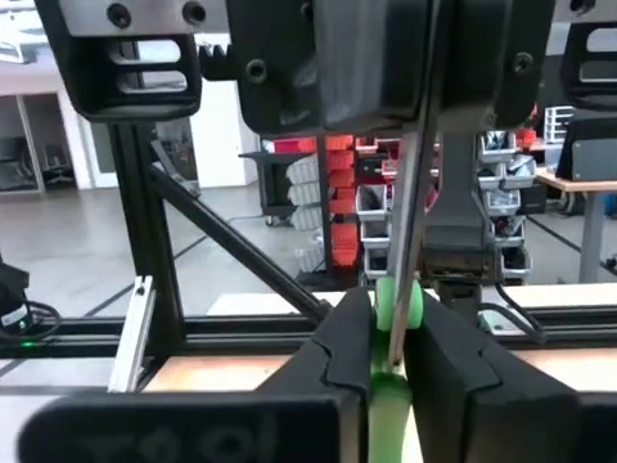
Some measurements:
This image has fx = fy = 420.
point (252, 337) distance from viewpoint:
0.526 m
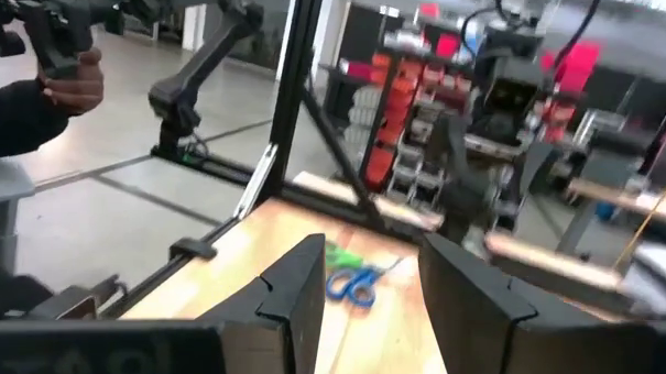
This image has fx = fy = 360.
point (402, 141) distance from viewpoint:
2.344 m
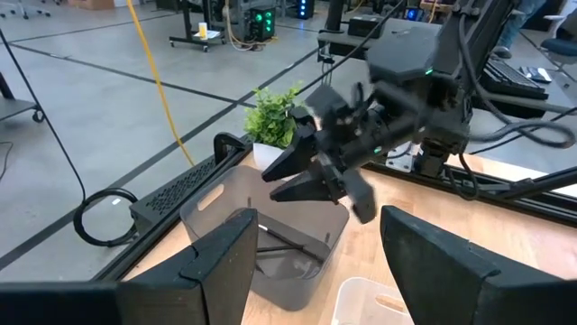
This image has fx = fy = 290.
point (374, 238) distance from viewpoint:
0.466 m
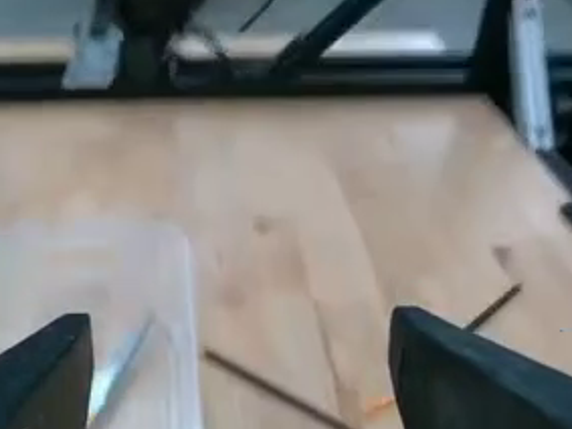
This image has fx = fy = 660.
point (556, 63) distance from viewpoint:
0.762 m
